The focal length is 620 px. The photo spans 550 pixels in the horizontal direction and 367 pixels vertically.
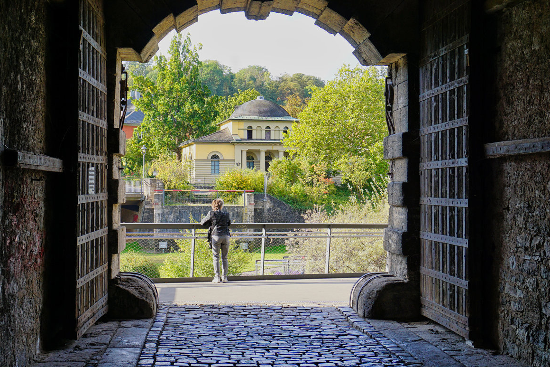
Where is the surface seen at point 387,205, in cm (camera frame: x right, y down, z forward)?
(255, 51, 1424)

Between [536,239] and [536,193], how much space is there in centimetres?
35

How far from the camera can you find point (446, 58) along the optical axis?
5911 millimetres

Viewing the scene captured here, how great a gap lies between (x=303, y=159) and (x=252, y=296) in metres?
22.2

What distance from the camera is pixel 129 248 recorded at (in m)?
13.2

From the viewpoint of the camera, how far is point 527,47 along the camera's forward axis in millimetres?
4946

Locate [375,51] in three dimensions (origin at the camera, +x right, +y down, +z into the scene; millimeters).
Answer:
(1093, -1434, 6821)

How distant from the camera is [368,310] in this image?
671cm

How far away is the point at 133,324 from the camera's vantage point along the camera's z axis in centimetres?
615

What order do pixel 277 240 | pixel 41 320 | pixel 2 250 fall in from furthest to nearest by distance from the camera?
pixel 277 240 → pixel 41 320 → pixel 2 250

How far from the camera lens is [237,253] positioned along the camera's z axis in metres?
13.0

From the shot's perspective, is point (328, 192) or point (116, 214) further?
point (328, 192)

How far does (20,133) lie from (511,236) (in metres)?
3.92

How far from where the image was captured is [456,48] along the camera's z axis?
5681mm

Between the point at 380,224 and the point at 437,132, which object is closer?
the point at 437,132

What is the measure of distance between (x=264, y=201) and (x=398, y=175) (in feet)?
64.1

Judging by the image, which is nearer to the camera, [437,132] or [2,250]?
[2,250]

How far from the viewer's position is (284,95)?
6870 centimetres

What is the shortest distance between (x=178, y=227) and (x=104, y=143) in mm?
3891

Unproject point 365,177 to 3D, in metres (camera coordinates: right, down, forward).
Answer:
(4.06, -0.26, 28.00)

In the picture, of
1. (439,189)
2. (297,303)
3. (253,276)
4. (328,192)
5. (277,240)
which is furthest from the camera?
(328,192)

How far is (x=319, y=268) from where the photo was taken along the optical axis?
12.8 m

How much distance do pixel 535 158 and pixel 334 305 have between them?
135 inches
